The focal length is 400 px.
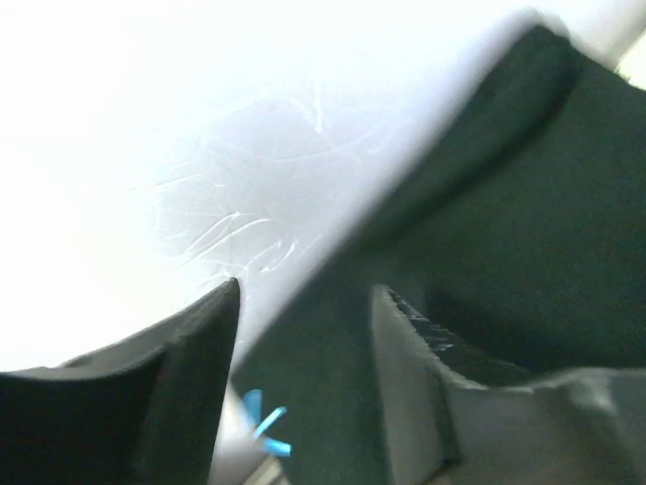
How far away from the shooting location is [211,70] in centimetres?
11.4

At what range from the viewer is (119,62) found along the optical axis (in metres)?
0.101

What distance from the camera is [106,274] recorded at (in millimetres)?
146

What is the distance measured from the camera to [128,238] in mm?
139

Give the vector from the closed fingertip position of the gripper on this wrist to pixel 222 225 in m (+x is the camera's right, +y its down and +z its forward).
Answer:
(-0.033, -0.025, 0.007)

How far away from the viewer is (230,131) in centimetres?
13.1

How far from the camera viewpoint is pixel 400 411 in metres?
0.098

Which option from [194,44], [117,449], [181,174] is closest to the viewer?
[117,449]

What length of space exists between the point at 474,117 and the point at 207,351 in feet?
0.469

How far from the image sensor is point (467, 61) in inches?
6.24

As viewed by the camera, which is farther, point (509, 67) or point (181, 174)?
point (509, 67)

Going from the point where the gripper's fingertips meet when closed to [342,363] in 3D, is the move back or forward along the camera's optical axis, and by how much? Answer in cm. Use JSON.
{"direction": "forward", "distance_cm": 5.1}

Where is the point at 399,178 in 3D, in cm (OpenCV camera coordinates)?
(3.6, -3.1, 18.5)

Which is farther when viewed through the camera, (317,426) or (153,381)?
(317,426)

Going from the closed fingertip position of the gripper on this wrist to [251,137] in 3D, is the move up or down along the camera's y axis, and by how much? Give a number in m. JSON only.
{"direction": "up", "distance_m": 0.055}

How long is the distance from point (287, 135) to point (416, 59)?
0.185 feet

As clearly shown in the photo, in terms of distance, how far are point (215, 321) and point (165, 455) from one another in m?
0.041

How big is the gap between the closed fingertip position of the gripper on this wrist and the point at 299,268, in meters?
0.051

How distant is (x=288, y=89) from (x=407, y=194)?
3.12 inches

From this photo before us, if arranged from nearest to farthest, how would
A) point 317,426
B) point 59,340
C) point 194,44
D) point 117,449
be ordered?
point 117,449
point 194,44
point 59,340
point 317,426

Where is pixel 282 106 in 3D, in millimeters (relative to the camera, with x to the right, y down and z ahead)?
(-13, -47, 133)

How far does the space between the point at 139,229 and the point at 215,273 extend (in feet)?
0.139

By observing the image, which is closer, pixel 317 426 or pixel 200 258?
pixel 200 258

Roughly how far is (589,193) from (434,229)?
61 mm

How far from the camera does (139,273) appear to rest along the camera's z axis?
6.02 inches

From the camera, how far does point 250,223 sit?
0.163 m

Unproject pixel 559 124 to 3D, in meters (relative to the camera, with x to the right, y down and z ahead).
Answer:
(0.096, -0.048, 0.157)
